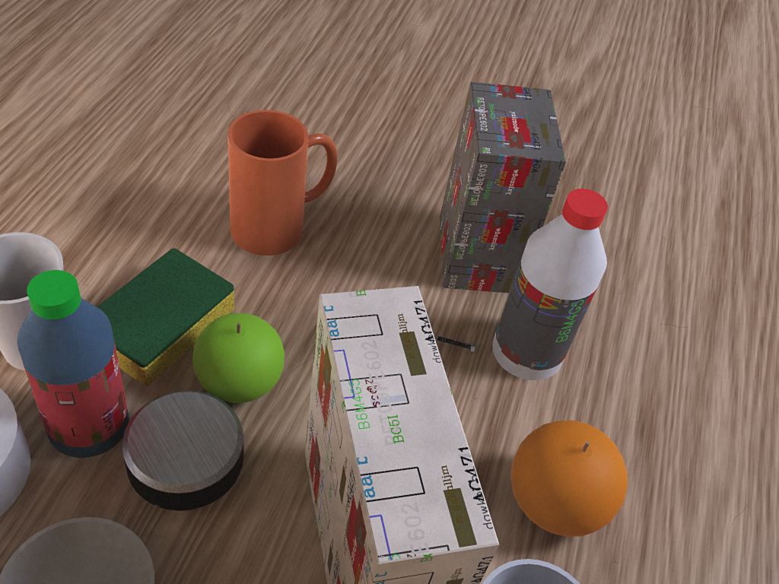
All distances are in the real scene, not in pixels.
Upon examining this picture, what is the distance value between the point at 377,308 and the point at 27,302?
0.27 metres

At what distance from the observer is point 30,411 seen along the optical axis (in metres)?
0.65

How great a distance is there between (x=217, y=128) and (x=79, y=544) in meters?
0.47

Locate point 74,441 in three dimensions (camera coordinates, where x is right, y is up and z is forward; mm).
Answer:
(-226, -107, 613)

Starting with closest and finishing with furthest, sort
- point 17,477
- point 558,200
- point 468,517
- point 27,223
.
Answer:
point 468,517 < point 17,477 < point 27,223 < point 558,200

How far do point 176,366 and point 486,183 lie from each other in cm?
29.2

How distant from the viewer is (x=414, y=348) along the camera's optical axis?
49.4 cm

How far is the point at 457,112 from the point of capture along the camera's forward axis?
3.163ft

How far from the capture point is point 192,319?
688 mm

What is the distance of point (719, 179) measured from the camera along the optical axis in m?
0.94

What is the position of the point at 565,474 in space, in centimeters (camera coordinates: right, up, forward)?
(12.1, -12.5, 58.8)

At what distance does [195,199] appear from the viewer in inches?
32.37

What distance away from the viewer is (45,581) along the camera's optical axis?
56.5 cm

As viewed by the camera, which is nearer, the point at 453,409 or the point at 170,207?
the point at 453,409

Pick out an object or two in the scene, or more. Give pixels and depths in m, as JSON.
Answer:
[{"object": "sponge", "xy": [164, 313], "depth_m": 0.688}]

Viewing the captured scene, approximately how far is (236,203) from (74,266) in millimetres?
152

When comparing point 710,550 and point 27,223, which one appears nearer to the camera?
point 710,550

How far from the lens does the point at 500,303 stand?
782mm
